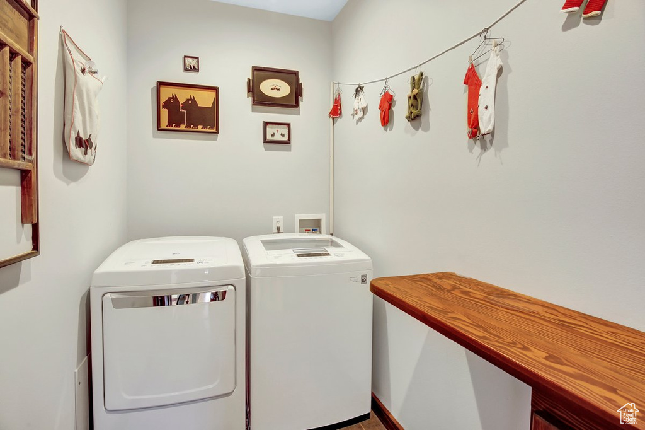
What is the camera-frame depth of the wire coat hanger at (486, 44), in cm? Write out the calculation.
Edge pixels: (468, 61), (505, 39)
Physical span across the view ≈ 15.3 cm
Span in pixels = √((505 − 468)² + (61 − 39)²) = 43 px
Focal length ≈ 310 px
Depth = focal length × physical span / span in pixels = 310 × 15.3 / 43 = 110.3 cm
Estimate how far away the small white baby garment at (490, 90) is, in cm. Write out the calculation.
Edge pixels: (495, 43), (483, 135)
Physical span across the view ≈ 31.8 cm
Span in pixels = √((495 − 483)² + (135 − 43)²) = 93 px
Depth = focal length × physical span / span in pixels = 310 × 31.8 / 93 = 106.0 cm
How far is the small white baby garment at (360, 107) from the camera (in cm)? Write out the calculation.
Edge pixels: (361, 91), (357, 120)
Physical span across the view ≈ 19.1 cm
Span in pixels = √((361 − 357)² + (120 − 91)²) = 29 px
Depth = focal length × physical span / span in pixels = 310 × 19.1 / 29 = 204.2 cm
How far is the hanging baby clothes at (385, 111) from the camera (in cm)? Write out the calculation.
Edge pixels: (389, 91), (381, 125)
Physical span across the view ≈ 19.4 cm
Span in pixels = √((389 − 381)² + (125 − 91)²) = 35 px
Depth = focal length × physical span / span in pixels = 310 × 19.4 / 35 = 171.8 cm
